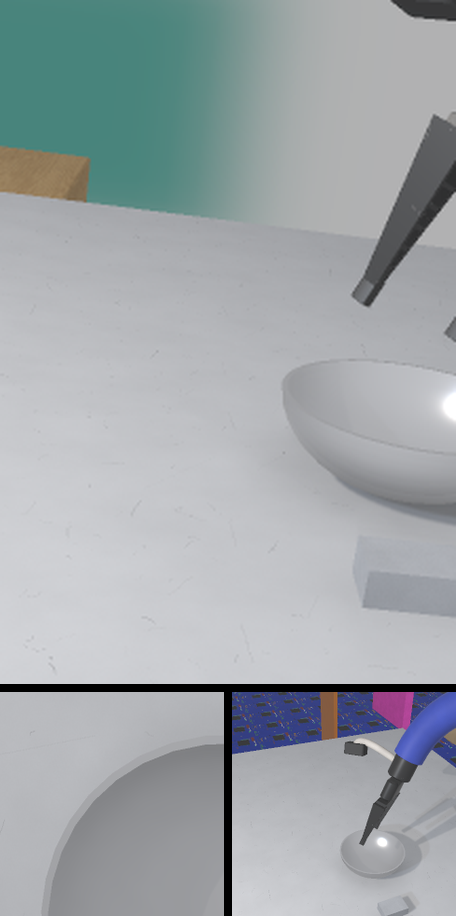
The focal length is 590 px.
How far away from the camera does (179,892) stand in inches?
9.87

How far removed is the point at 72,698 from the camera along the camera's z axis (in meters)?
0.269

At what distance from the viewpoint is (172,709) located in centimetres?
25.0

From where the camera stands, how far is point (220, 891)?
0.799 ft

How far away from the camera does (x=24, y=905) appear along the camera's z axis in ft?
0.937

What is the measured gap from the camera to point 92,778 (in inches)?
10.52

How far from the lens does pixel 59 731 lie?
272mm
